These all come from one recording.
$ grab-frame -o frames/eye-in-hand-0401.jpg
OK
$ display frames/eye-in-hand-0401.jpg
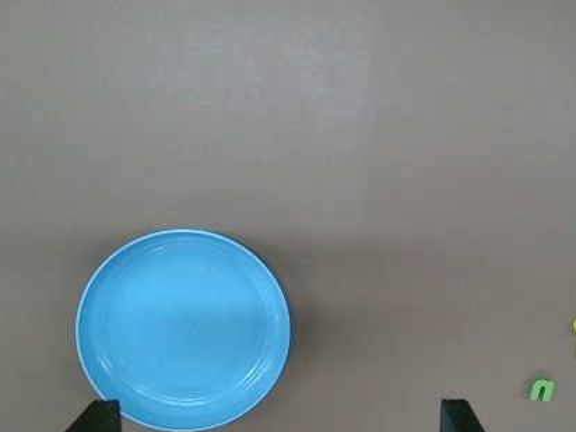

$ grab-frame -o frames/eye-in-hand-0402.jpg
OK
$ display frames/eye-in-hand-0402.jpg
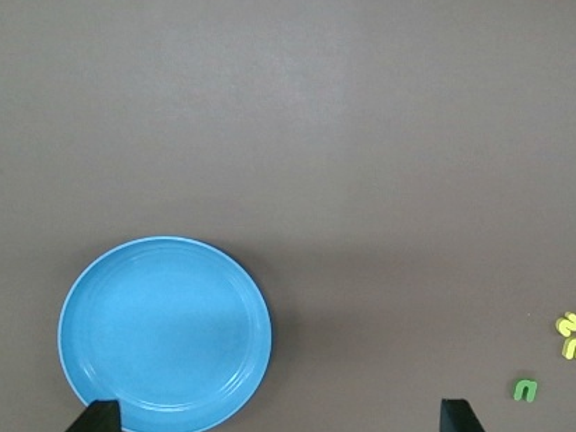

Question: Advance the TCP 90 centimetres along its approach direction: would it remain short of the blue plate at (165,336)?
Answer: nope

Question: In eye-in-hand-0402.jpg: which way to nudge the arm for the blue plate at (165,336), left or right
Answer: left

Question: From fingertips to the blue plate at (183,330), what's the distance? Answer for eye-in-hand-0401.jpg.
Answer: 38.9 centimetres

